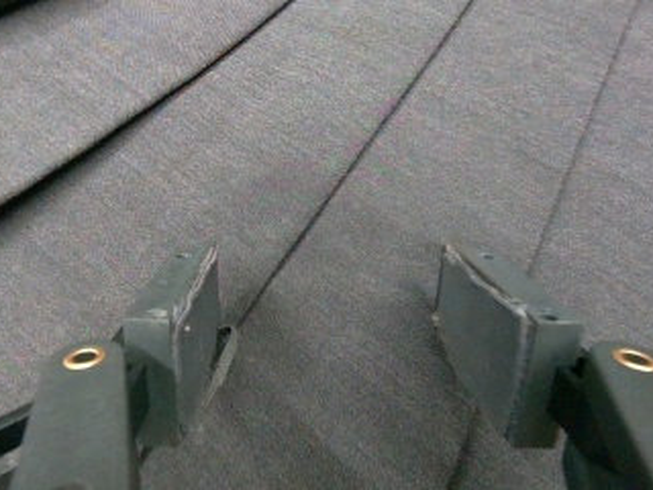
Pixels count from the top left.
> What's farther from the viewpoint: the spot at [325, 305] or the spot at [115, 145]?
The spot at [115, 145].
> Of the spot at [376, 119] and the spot at [72, 280], is the latter farther from the camera?
No.
> What distance separates the spot at [172, 331] from the camera? Give it in cm.
Approximately 6.4cm.
> Looking at this photo, what's the depth of the spot at [505, 335]? Give it in cm.
Approximately 7.1cm.
> I want to know how far the spot at [505, 335] is from the spot at [88, 156]. Give it in cm.
Approximately 12.8cm.
> Checking: how far is the spot at [88, 156] from my camera right now? Give it in cm.
Approximately 13.5cm.
> How far does the spot at [115, 145] sit from the spot at [376, 119]? Give it in cm.
Approximately 8.4cm.
